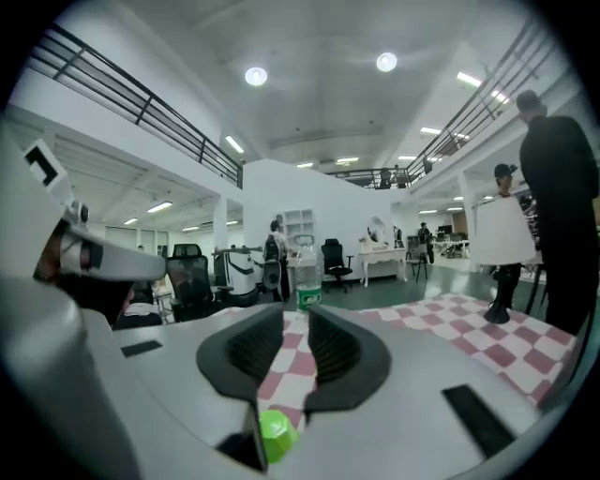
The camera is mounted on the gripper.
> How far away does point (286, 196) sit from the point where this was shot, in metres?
Estimated at 3.602 m.
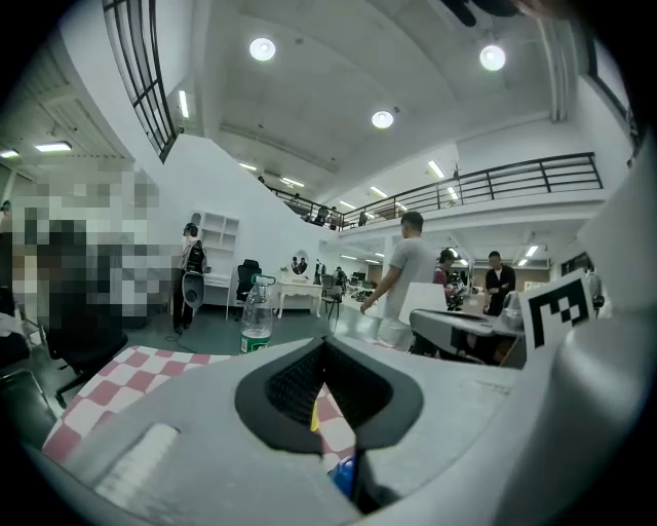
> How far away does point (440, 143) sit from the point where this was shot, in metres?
Estimated at 2.936 m.
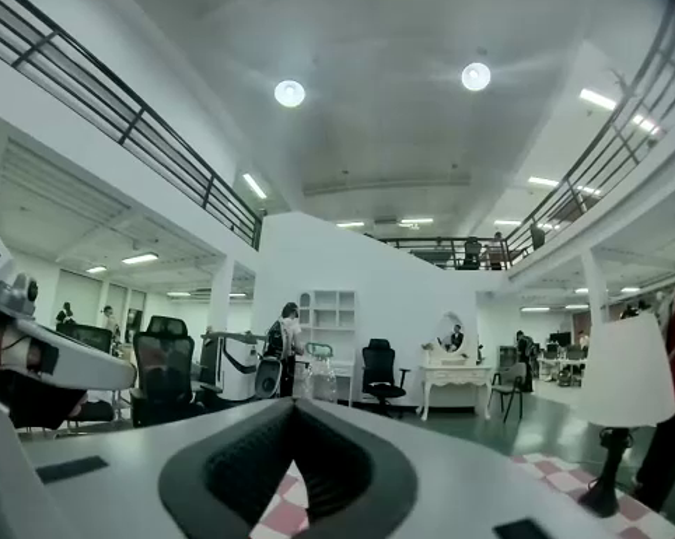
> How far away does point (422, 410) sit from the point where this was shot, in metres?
Estimated at 2.766 m.
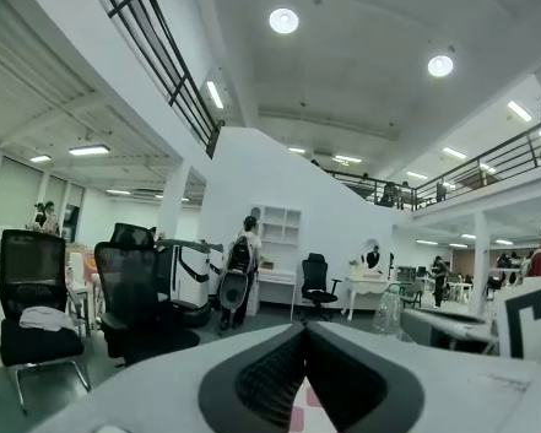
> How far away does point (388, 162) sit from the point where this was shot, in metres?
Estimated at 6.602 m.
